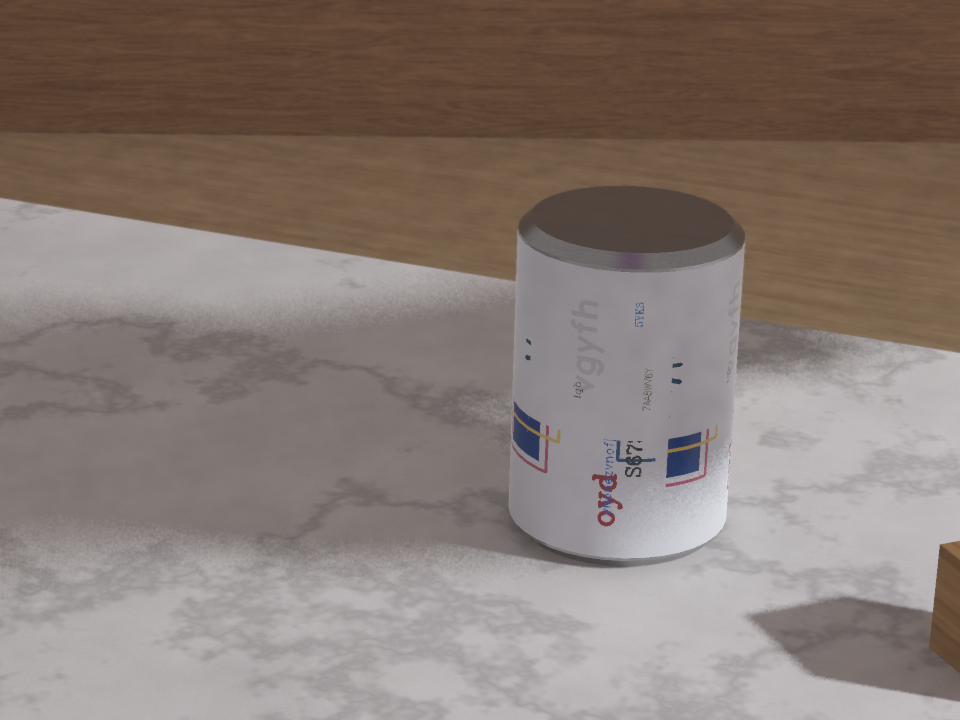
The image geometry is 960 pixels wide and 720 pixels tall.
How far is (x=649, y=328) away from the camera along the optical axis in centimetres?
83.0

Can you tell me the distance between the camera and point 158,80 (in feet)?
13.793

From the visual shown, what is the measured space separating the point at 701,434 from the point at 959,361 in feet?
0.726

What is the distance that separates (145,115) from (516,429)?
342.4 cm

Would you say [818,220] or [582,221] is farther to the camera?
[818,220]

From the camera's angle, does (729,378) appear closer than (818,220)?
Yes

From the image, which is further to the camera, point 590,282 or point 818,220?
point 818,220

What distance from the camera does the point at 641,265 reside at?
82.2 centimetres

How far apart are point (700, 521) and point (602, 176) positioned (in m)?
3.251

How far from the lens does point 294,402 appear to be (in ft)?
3.229

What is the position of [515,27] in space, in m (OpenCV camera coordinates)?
(0.057, -0.532, 4.198)

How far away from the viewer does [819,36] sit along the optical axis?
13.867 feet

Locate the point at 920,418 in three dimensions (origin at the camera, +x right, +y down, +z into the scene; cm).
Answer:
(16.5, 2.2, 98.5)

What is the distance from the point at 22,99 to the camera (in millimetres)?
4206

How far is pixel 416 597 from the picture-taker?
842mm

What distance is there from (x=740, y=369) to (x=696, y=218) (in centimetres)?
18.0

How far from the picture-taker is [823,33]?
4.225 metres
